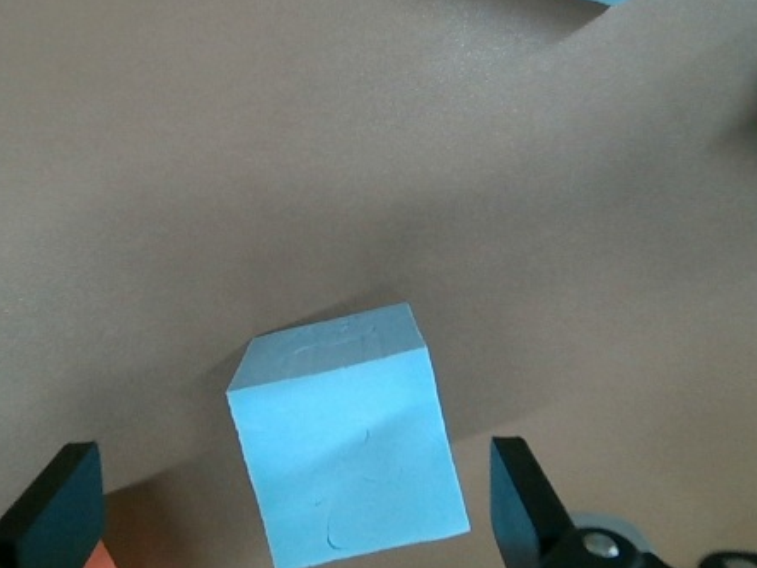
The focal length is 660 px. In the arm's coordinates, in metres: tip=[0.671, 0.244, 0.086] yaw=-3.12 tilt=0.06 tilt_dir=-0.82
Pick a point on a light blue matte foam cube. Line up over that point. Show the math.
Light blue matte foam cube: at (333, 399)
Going straight down, the gripper lands at: (306, 404)
Offset right in the image ≈ 0.008 m
Offset up in the image ≈ 0.002 m
Image right, in the arm's axes = (cos(yaw), sin(yaw)) = (cos(-3.12), sin(-3.12)) = (-1.000, -0.022)
Image up, in the arm's axes = (-sin(yaw), cos(yaw)) = (0.022, -1.000)
Move = offset right × image right + offset up × image up = 0.008 × (-1.000, -0.022) + 0.002 × (0.022, -1.000) = (-0.008, -0.002) m
New position = tip + move = (0.671, 0.244) + (-0.008, -0.002) = (0.663, 0.242) m
Distance to move = √((-0.008)² + (-0.002)²) = 0.008 m
Already lined up (within 0.02 m)? 0.008 < 0.02, so yes
